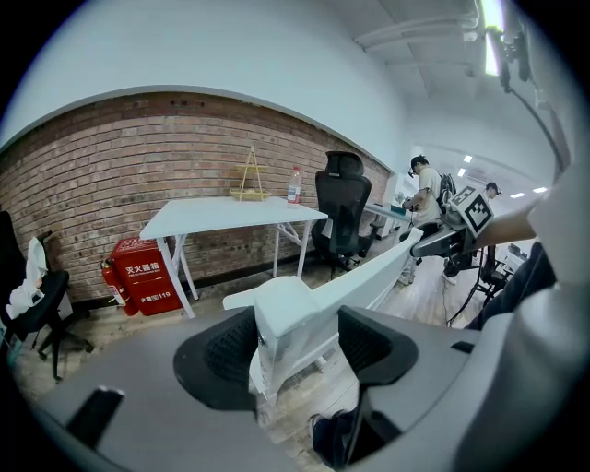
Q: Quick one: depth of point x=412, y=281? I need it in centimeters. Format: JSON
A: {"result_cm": 144.5}
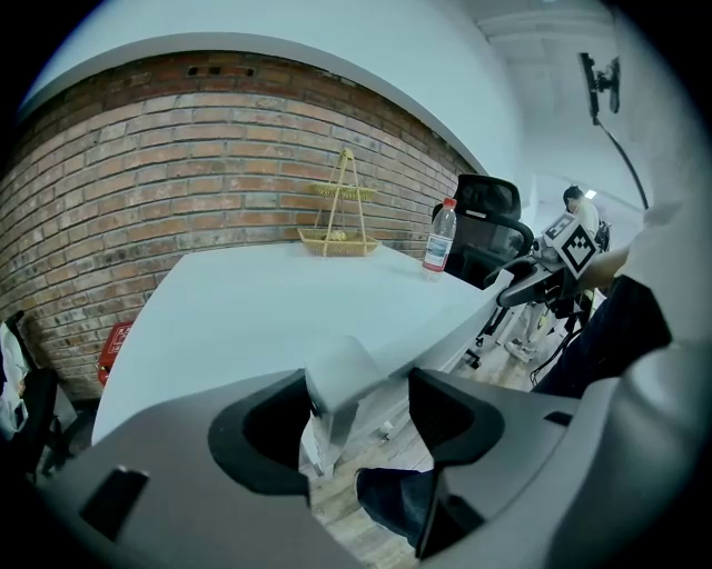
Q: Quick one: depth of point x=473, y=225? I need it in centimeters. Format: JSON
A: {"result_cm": 65.9}
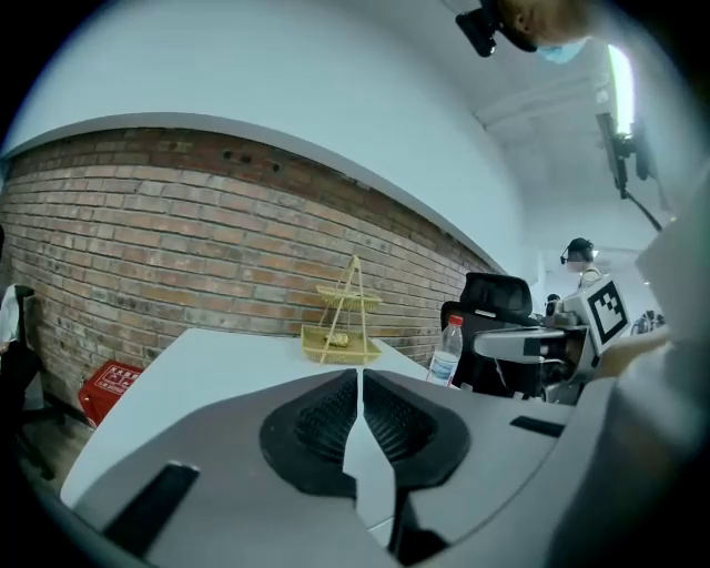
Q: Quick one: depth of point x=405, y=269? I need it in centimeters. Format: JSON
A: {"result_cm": 86.1}
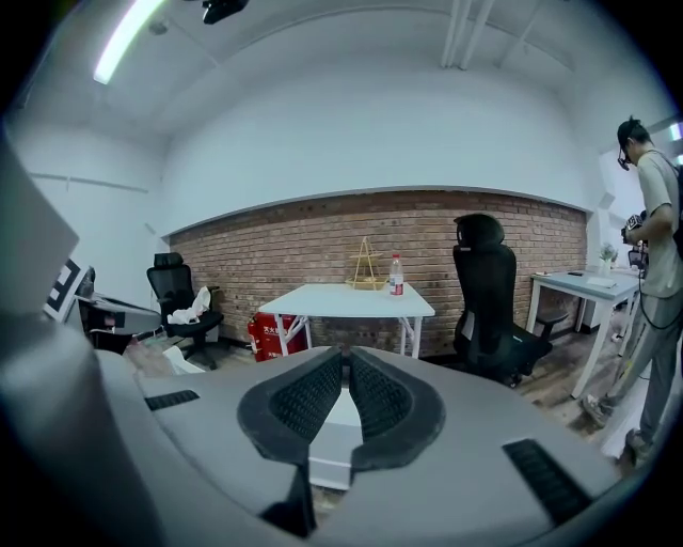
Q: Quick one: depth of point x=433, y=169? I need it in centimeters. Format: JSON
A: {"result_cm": 92.9}
